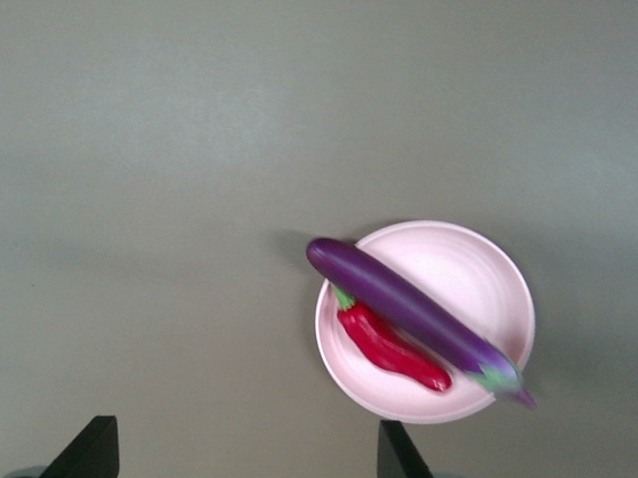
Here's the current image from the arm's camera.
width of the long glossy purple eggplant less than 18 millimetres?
nope

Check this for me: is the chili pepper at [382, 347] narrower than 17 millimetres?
nope

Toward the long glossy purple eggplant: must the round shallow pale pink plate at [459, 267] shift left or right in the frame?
left

